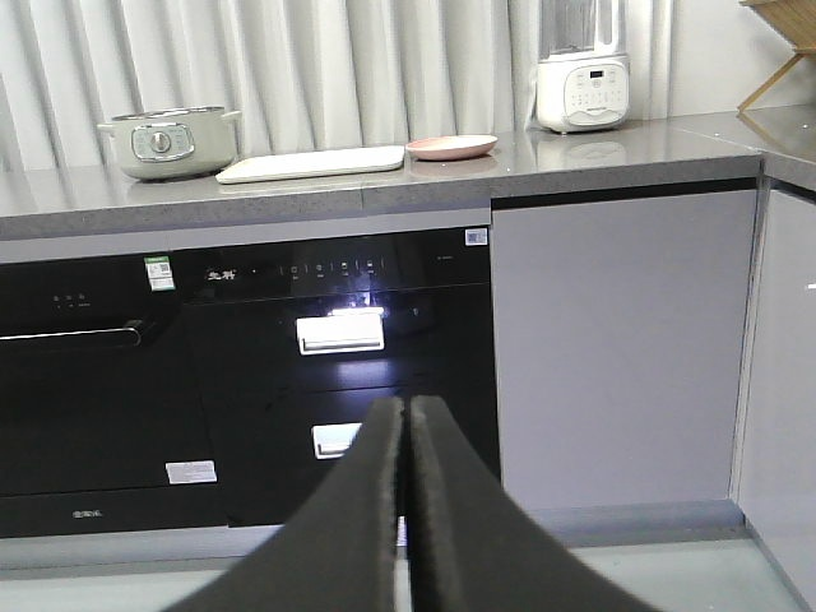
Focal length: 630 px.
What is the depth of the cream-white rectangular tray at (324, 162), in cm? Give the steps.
True size ~ 38.1 cm
Opposite edges: (220, 172), (403, 156)
Size in pixels = sqrt((403 - 220)**2 + (172 - 156)**2) = 184 px
Depth = focal length * true size / size in pixels = 630 * 38.1 / 184 = 130.5 cm
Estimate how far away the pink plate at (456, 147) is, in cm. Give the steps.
True size ~ 17.6 cm
Opposite edges: (408, 151), (494, 144)
Size in pixels = sqrt((494 - 408)**2 + (151 - 144)**2) = 86 px
Depth = focal length * true size / size in pixels = 630 * 17.6 / 86 = 128.9 cm
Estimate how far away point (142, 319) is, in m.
1.218
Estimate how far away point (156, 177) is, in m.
1.347
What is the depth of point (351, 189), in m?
1.110
